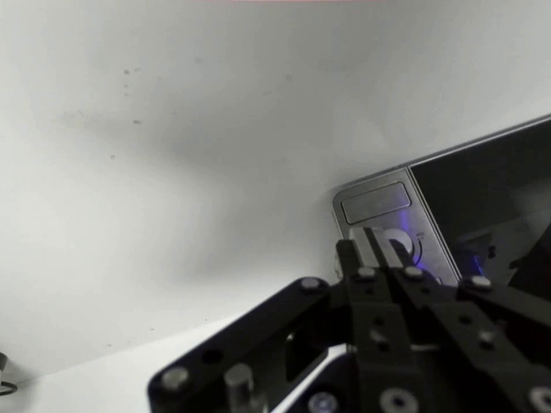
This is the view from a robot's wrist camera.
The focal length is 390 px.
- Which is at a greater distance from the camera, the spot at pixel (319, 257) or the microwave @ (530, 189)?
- The spot at pixel (319, 257)
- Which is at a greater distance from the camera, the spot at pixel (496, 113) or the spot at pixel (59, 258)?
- The spot at pixel (59, 258)
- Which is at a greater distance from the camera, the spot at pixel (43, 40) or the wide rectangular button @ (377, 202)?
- The wide rectangular button @ (377, 202)
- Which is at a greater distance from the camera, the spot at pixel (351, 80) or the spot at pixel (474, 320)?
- The spot at pixel (351, 80)
